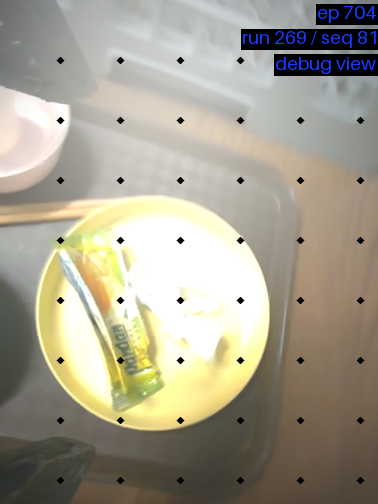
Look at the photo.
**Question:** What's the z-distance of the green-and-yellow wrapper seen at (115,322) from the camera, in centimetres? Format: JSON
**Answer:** {"answer_cm": 25.5}

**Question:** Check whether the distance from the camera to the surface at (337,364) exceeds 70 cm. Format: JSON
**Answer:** {"answer": false}

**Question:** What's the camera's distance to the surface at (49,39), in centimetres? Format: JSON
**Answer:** {"answer_cm": 7.1}

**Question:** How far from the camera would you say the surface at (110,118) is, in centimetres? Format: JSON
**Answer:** {"answer_cm": 33.5}

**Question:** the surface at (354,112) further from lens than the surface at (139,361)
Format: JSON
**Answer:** {"answer": true}

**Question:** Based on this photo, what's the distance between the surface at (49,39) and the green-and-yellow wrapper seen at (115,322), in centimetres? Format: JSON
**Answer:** {"answer_cm": 21.0}

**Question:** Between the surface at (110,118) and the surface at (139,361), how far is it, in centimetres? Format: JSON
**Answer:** {"answer_cm": 22.9}

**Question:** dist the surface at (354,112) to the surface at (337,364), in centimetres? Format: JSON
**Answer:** {"answer_cm": 24.1}

